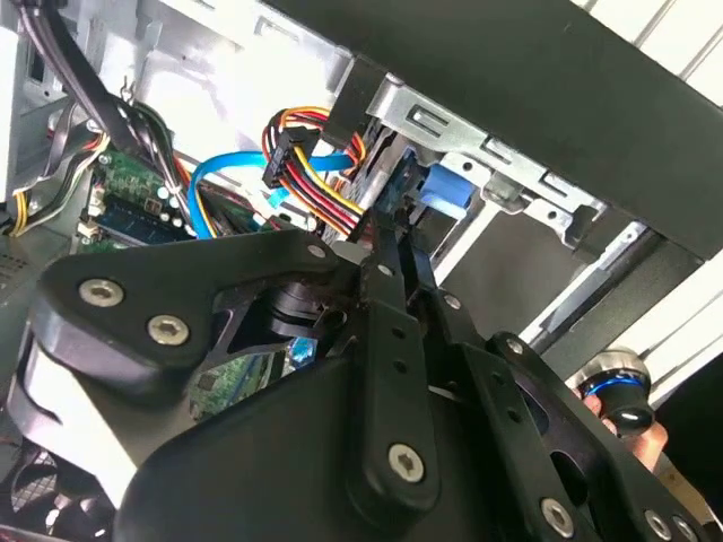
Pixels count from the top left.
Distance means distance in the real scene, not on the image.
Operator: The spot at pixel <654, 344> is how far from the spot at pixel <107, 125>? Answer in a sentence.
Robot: The Euclidean distance from the spot at pixel <107, 125> to the spot at pixel <654, 344> measures 45.7cm.
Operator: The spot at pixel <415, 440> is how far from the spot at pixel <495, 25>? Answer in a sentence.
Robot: The Euclidean distance from the spot at pixel <495, 25> to the spot at pixel <415, 440> measures 10.2cm.
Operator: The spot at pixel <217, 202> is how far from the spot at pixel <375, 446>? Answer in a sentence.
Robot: The Euclidean distance from the spot at pixel <375, 446> to the spot at pixel <217, 202> measures 24.2cm.
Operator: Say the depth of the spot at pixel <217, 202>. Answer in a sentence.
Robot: In this image, the depth of the spot at pixel <217, 202> is roughly 27.7cm.
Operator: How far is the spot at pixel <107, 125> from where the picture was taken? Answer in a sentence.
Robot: Looking through the camera, the spot at pixel <107, 125> is about 18.7cm away.
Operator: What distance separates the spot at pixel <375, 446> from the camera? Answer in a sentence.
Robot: The distance between the lens and the spot at pixel <375, 446> is 6.3cm.
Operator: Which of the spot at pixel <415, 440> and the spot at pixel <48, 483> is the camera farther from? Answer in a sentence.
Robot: As for the spot at pixel <415, 440> and the spot at pixel <48, 483>, the farther away is the spot at pixel <48, 483>.
